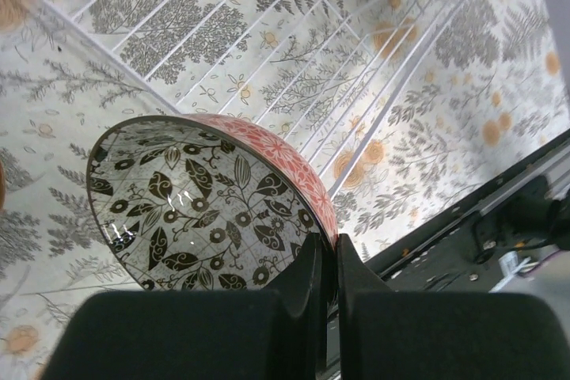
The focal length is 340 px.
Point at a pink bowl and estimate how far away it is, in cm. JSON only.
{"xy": [210, 199], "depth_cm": 18.2}
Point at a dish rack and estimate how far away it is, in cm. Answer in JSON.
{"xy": [359, 89], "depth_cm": 40.2}
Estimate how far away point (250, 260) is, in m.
0.187
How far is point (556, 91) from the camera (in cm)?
60.6
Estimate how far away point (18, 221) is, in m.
0.254
